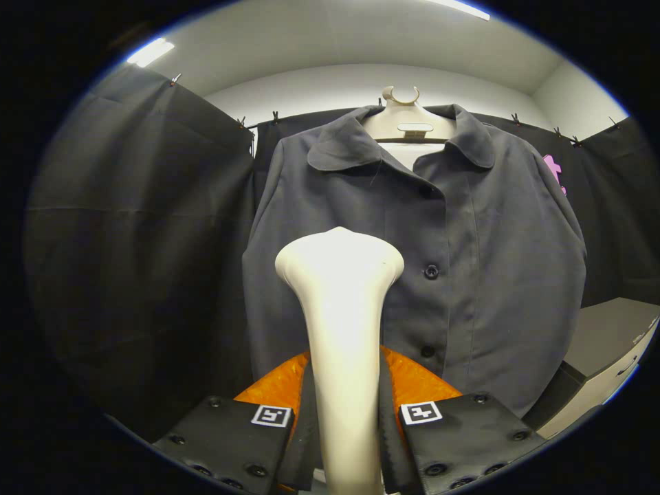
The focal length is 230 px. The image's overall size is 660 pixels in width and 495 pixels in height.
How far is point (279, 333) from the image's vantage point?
0.209 metres

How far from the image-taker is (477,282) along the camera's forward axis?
0.195 metres

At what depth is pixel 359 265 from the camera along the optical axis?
135 mm

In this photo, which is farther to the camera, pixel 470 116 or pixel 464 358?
pixel 470 116

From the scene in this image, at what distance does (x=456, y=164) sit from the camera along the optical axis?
8.72 inches

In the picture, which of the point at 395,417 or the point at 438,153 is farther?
the point at 438,153

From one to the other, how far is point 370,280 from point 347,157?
185mm

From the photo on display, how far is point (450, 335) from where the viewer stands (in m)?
0.189

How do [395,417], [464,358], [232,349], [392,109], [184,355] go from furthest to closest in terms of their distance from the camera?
[232,349] > [184,355] > [392,109] > [464,358] > [395,417]

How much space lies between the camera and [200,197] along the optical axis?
2.296 feet

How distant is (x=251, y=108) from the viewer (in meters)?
1.692

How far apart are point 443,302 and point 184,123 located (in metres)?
1.024

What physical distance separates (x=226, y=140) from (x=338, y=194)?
99.2 cm

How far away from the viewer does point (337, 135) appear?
262 millimetres

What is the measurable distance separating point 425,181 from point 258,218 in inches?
7.35

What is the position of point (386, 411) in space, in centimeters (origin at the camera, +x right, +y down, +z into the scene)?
(2.1, 7.5, 6.4)

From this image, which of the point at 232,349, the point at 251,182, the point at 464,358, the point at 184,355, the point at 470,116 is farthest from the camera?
the point at 251,182

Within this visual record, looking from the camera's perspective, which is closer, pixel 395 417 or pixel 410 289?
pixel 395 417

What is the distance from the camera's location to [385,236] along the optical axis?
0.740 ft

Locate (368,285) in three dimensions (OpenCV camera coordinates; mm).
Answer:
(23, 26, 130)

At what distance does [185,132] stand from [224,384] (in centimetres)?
113.7

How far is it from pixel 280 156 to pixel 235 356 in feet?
2.835

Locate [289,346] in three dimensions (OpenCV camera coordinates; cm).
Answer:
(-4.3, 11.6, 20.8)
